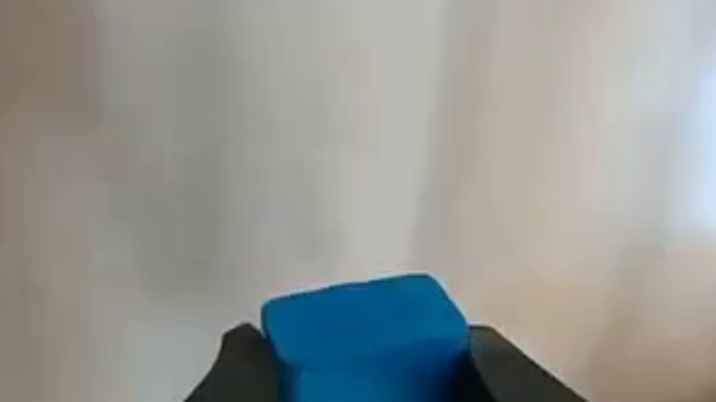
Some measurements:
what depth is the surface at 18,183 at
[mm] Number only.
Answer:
132
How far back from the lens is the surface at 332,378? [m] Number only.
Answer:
0.088
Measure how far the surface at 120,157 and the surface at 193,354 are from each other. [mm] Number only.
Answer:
50
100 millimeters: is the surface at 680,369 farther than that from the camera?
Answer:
yes
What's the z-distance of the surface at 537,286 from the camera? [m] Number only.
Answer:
0.210
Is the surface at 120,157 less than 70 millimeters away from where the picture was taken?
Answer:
no
